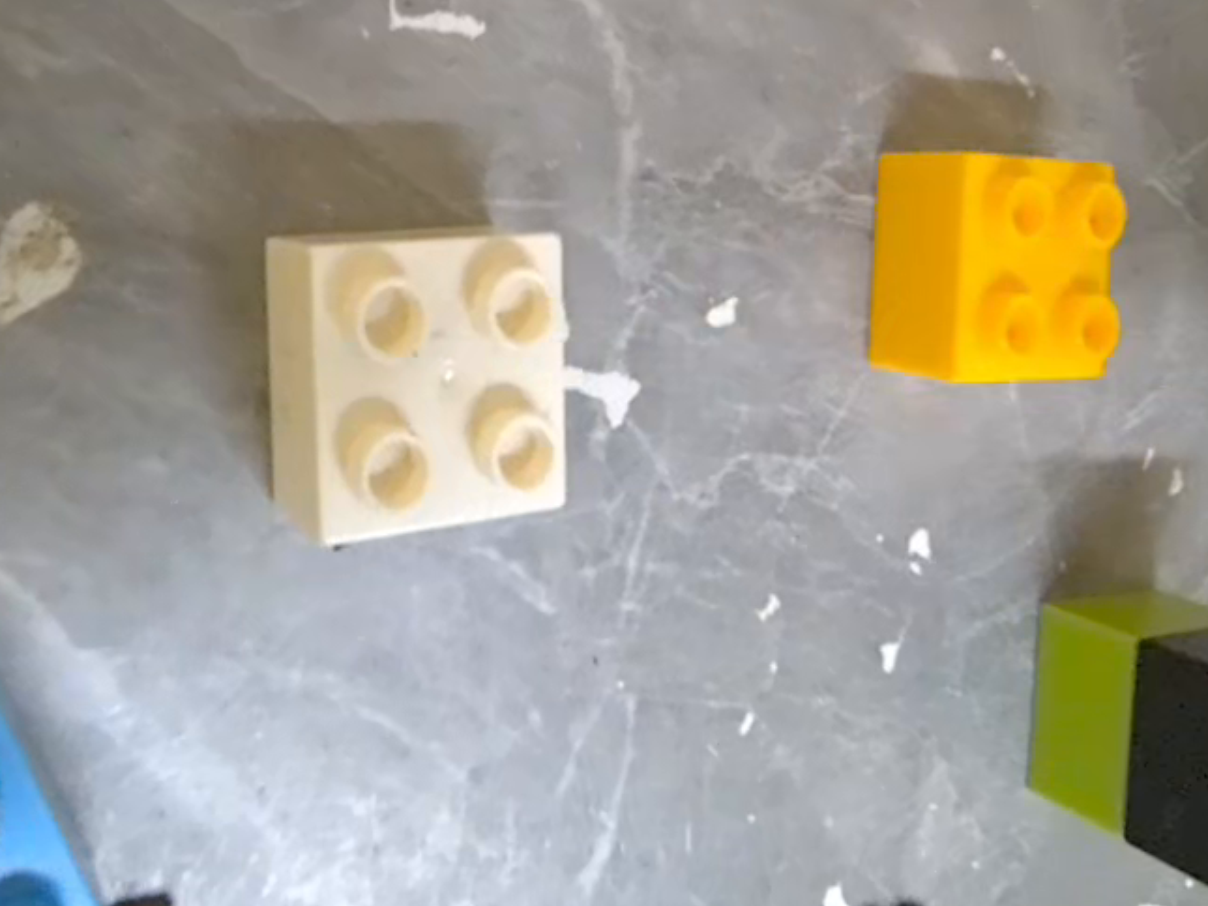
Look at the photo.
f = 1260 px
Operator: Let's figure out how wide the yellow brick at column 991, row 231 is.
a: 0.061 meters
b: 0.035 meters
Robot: b
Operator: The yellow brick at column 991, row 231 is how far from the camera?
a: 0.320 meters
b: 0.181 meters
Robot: b
